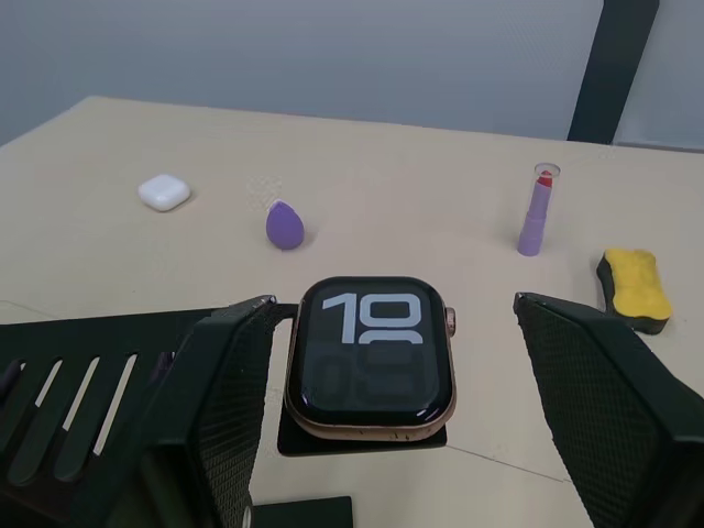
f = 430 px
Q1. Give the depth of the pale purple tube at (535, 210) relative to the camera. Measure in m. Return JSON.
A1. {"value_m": 0.354}

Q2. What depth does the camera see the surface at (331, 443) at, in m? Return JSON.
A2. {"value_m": 0.093}

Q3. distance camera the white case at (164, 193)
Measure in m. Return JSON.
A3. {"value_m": 0.478}

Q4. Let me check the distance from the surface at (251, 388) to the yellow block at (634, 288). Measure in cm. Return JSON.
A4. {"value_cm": 33.2}

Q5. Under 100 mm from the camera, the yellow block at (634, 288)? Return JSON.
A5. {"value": false}

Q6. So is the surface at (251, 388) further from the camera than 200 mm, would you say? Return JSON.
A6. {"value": false}

